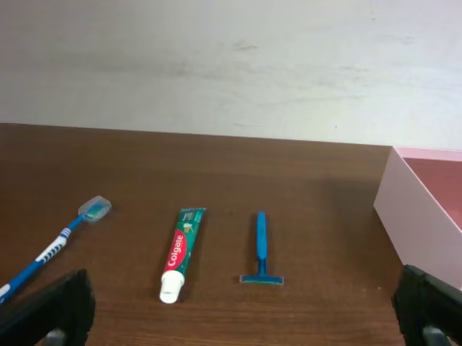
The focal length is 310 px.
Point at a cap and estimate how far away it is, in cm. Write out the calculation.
Pixel: (172, 279)
Opposite edges: (169, 303), (173, 270)
Span in pixels = sqrt((173 - 169)^2 + (303 - 270)^2) = 33 px
Actual span: about 2.9 cm
Depth = focal length * actual span / span in pixels = 310 * 2.9 / 33 = 27.2 cm
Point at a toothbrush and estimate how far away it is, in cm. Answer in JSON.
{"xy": [93, 210], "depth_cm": 37.8}
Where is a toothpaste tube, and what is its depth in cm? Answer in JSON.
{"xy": [190, 216], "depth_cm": 37.6}
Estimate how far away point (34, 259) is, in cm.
32.0
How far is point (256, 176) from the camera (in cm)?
49.5
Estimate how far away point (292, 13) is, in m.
0.514
